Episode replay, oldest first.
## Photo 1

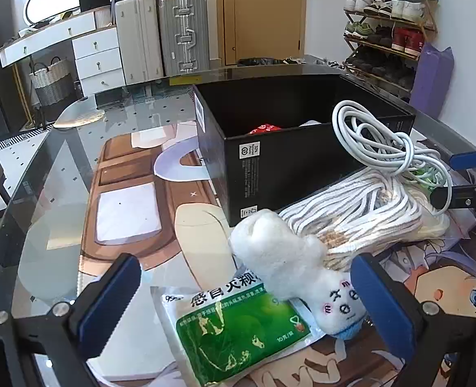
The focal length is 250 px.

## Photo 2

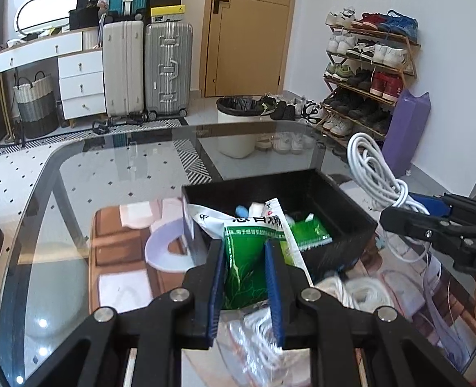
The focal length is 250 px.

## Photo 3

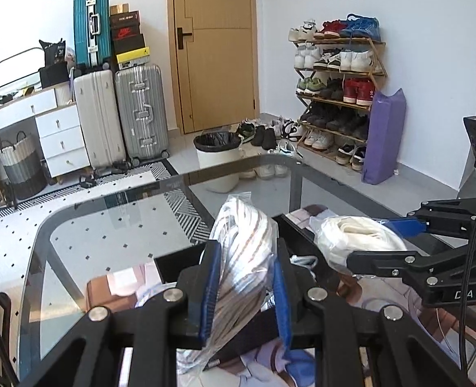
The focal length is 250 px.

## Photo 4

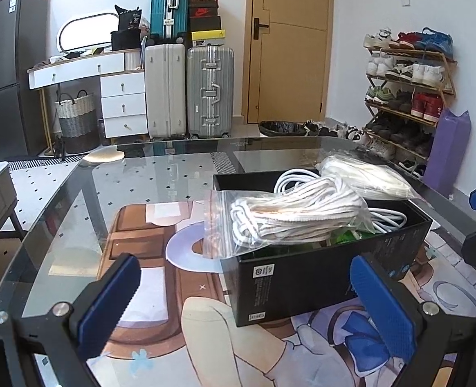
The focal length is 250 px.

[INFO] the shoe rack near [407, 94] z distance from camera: 128cm
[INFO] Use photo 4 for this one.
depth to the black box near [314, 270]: 15cm
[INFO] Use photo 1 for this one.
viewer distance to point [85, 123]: 35cm
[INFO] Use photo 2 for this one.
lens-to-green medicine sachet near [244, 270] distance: 11cm
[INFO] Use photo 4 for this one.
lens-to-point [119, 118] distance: 164cm
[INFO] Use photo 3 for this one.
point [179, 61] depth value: 211cm
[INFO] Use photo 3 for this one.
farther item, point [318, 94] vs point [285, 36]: point [285, 36]
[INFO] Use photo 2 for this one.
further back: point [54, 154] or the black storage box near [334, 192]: point [54, 154]
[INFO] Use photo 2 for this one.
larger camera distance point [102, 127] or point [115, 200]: point [102, 127]
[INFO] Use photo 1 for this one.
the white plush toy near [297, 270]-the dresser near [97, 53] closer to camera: the white plush toy
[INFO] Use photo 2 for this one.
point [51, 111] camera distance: 144cm
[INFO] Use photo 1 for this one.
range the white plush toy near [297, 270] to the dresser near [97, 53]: 187cm
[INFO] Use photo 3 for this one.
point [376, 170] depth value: 135cm
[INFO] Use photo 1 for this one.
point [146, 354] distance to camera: 11cm
